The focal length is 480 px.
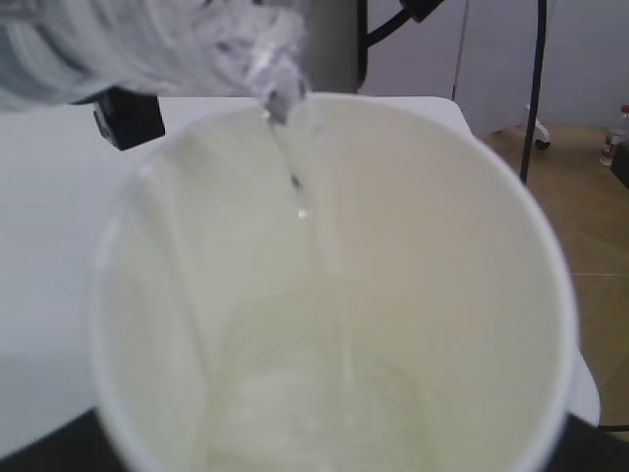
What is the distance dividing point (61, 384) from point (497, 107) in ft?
5.48

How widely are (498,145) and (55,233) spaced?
1.69 metres

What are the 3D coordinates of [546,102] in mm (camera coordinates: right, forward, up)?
(854, 1792, 431)

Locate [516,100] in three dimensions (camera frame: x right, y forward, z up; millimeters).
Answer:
(686, 1655, 405)

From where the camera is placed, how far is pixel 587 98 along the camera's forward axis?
181.1 cm

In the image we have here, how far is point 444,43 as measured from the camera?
147.1 cm

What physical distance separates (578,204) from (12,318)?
1.66 m

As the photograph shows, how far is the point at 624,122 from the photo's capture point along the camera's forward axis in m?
1.90

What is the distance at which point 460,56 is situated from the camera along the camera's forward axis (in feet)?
4.97

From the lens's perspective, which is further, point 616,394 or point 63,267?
point 616,394

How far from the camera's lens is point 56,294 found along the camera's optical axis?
293 millimetres

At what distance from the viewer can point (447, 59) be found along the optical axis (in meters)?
1.50

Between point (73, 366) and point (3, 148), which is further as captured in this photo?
point (3, 148)

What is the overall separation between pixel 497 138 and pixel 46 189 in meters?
1.71

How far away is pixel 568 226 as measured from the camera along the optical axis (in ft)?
4.87

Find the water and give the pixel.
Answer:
(300, 192)

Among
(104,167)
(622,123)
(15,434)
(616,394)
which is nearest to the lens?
(15,434)

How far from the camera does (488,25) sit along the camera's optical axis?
57.84 inches
